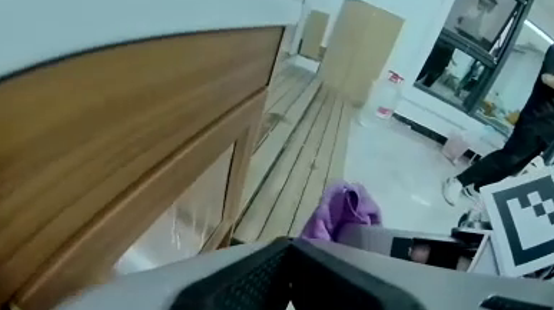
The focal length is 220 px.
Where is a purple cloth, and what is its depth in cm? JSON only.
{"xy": [347, 203], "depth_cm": 18.4}
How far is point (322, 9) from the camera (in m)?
1.983
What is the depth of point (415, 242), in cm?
13.3
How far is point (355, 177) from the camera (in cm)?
123.0
